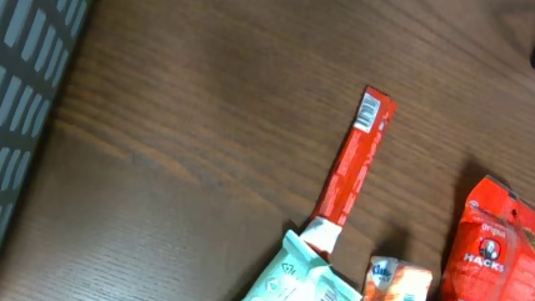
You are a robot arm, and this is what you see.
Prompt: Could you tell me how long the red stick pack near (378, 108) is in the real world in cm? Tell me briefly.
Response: About 14.8 cm.

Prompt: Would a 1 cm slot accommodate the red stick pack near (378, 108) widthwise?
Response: no

